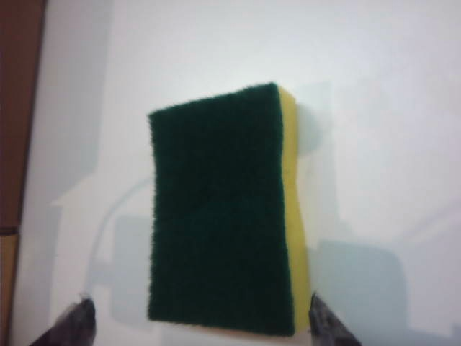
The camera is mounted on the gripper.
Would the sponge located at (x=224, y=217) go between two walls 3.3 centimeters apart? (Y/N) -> N
